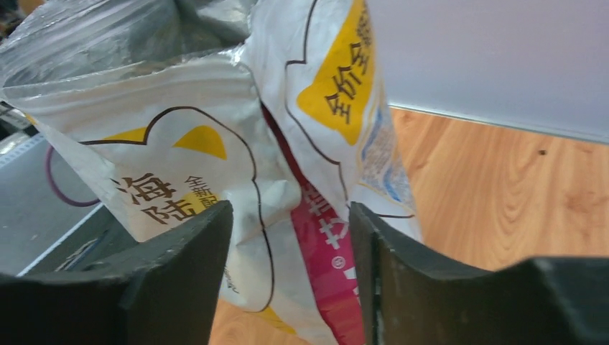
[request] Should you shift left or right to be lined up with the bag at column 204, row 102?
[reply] left
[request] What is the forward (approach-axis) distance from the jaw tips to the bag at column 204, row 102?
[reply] around 0.014 metres
